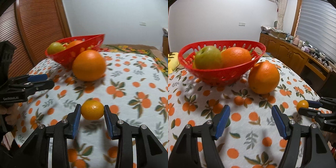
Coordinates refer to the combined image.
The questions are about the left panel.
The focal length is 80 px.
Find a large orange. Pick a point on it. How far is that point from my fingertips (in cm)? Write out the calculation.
Where the fingertips would meet: pixel (92, 107), depth ≈ 12.9 cm
Large orange: pixel (89, 65), depth ≈ 17.1 cm
Forward = object depth - fingertip depth = 17.1 - 12.9 = 4.2 cm
Right of the fingertips ≈ -0.7 cm
Down from the fingertips ≈ -8.0 cm
Straight-line distance = sqrt(forward^2 + right^2 + down^2) = sqrt(4.2^2 + (-0.7)^2 + (-8.0)^2) = 9.1 cm
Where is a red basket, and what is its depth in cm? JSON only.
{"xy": [94, 39], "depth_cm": 19.0}
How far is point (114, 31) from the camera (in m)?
1.629
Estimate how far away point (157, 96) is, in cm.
14.5
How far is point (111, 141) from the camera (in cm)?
10.7
